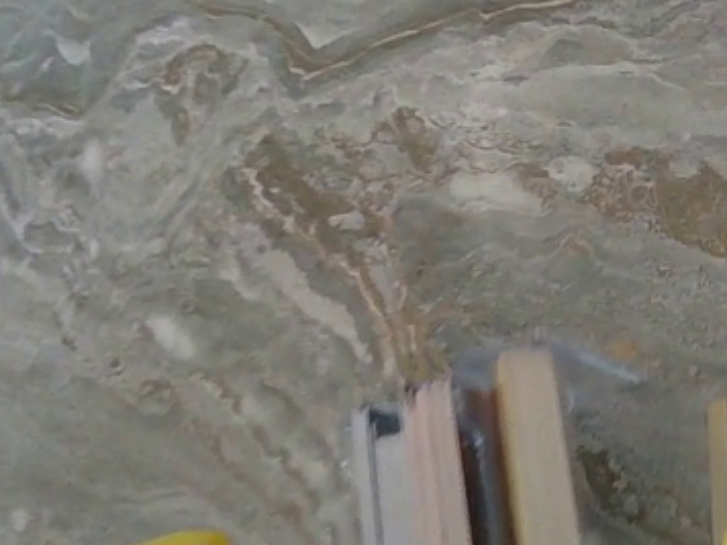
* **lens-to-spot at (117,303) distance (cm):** 38
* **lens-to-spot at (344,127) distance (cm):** 33
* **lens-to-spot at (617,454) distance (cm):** 25
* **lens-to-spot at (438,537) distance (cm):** 17
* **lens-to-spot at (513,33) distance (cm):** 30
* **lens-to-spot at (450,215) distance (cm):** 30
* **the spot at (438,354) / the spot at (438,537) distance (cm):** 12
